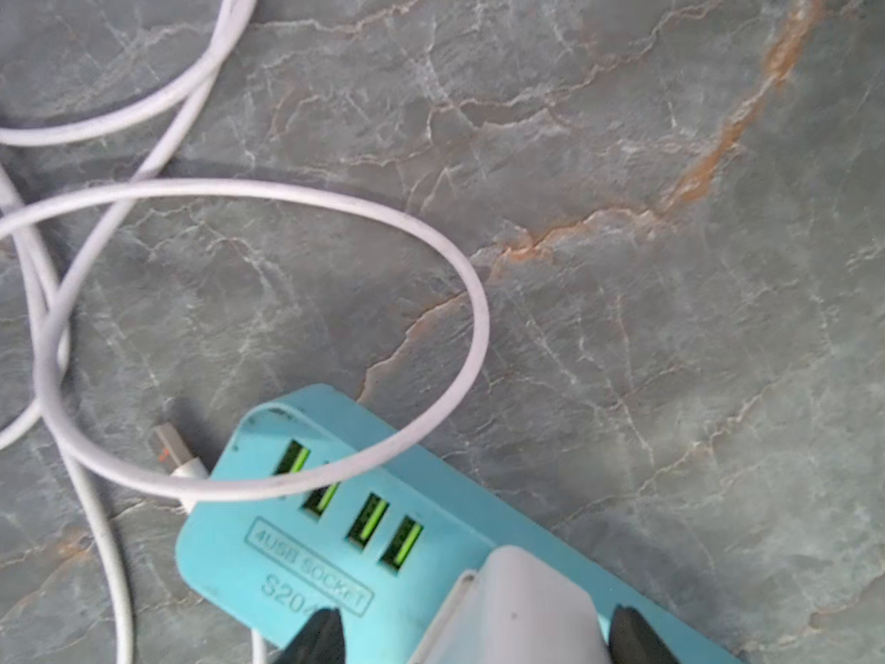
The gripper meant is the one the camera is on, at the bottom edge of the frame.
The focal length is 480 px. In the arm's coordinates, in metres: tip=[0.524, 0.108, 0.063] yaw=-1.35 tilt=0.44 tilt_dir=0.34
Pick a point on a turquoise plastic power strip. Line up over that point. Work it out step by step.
Turquoise plastic power strip: pixel (369, 546)
Where the gripper would land: (475, 602)
Gap right in the image: about -0.025 m
Gap up in the image: about 0.010 m
Image right, in the arm's axes = (cos(yaw), sin(yaw)) = (cos(-1.35), sin(-1.35)) = (0.219, -0.976)
Image up, in the arm's axes = (-sin(yaw), cos(yaw)) = (0.976, 0.219)
Move = gap right * image right + gap up * image up = -0.025 * (0.219, -0.976) + 0.010 * (0.976, 0.219) = (0.004, 0.027) m
New position = tip + move = (0.524, 0.108) + (0.004, 0.027) = (0.528, 0.135) m
Distance to move = sqrt(0.004^2 + 0.027^2) = 0.027 m
Lined up before moving (within 0.02 m)? 0.027 >= 0.02, so no
